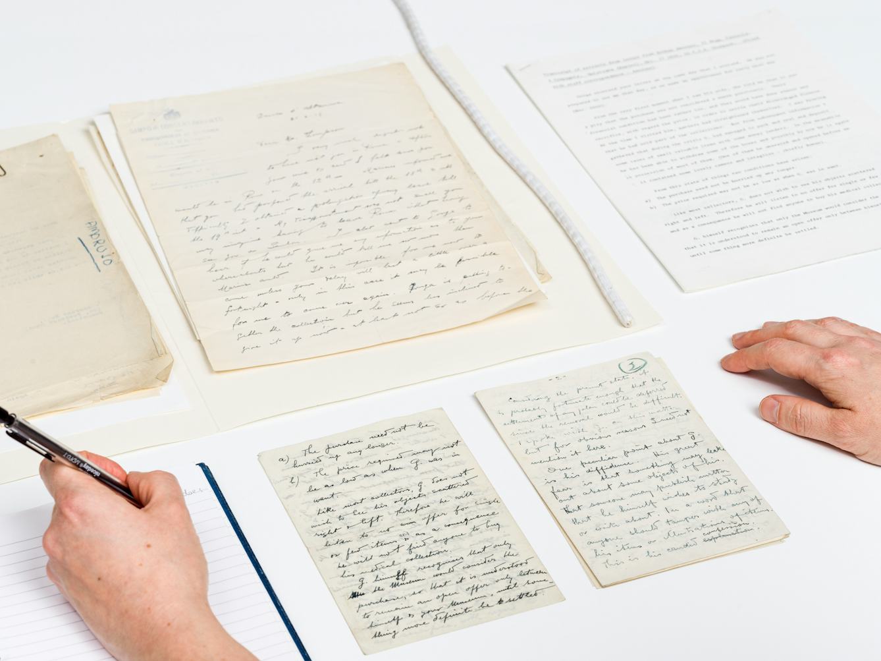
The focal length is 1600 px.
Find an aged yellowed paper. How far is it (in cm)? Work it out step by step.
Pixel: (320, 215)
Edge pixels: (130, 162), (534, 282)
Size in pixels = √((534 - 130)² + (282 - 162)²) = 421 px
Real size ≈ 27.4 cm
Distance from the camera = focal length · real size / size in pixels = 1600 · 27.4 / 421 = 104.1 cm
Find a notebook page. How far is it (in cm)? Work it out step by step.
Pixel: (631, 467)
Edge pixels: (496, 388), (750, 546)
Size in pixels = √((750 - 496)² + (546 - 388)²) = 299 px
Real size ≈ 16.9 cm
Distance from the camera = focal length · real size / size in pixels = 1600 · 16.9 / 299 = 90.4 cm
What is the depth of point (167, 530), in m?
0.80
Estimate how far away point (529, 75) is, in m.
1.21
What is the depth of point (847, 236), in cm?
107.2
